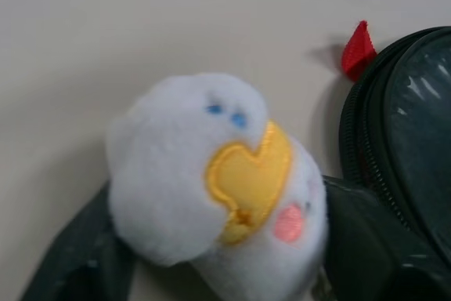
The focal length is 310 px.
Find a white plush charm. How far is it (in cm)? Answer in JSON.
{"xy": [214, 190], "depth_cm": 6.7}
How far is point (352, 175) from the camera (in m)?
0.12
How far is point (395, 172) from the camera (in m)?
0.11
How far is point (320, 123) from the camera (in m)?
0.14
